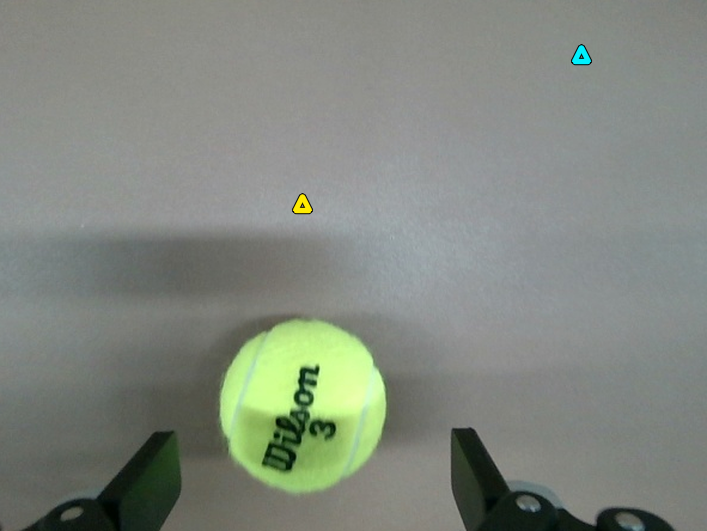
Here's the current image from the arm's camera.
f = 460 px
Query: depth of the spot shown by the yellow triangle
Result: around 21.4 cm
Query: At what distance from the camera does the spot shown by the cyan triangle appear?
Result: around 22.7 cm
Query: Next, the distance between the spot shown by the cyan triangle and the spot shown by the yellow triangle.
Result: around 15.5 cm
